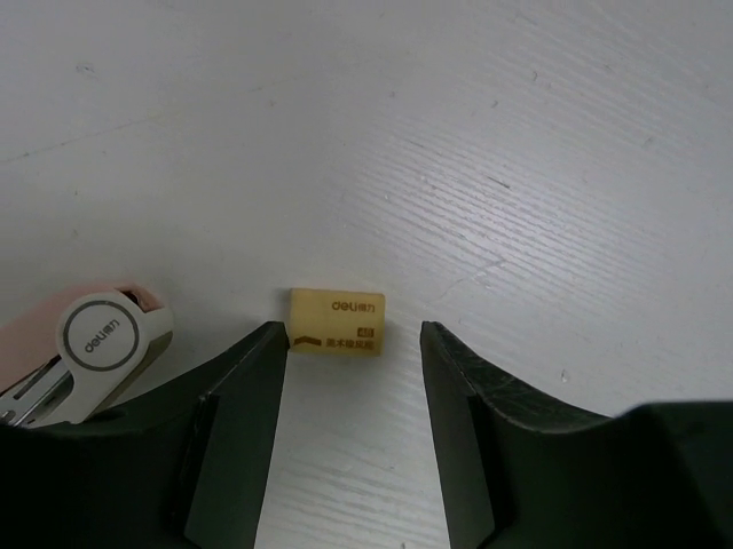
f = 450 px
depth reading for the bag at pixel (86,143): no bag in view
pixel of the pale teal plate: no pale teal plate visible
true distance the small yellow eraser at pixel (335,324) to pixel (203,483): 8 centimetres
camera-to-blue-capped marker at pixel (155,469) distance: blue-capped marker not found
